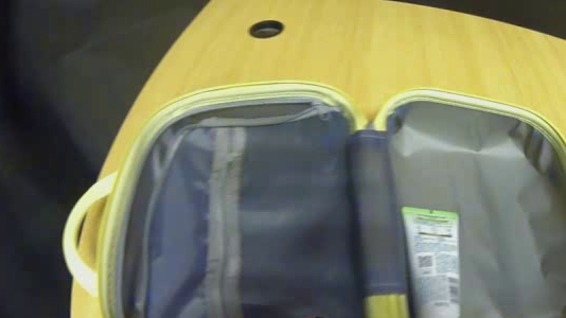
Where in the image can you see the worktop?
[477,62]

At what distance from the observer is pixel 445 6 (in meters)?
0.507

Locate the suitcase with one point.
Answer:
(360, 231)

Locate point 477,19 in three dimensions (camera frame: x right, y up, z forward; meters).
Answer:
(0.328, 0.306, 0.502)

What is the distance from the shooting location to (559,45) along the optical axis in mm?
476

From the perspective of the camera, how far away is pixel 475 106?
302mm

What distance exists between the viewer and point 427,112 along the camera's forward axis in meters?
0.323

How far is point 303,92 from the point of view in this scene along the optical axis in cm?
33.5

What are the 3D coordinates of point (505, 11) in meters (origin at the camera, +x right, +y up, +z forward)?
(0.371, 0.327, 0.470)

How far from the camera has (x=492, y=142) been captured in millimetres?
318

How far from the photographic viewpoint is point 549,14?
432 mm

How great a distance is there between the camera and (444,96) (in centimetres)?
30.8
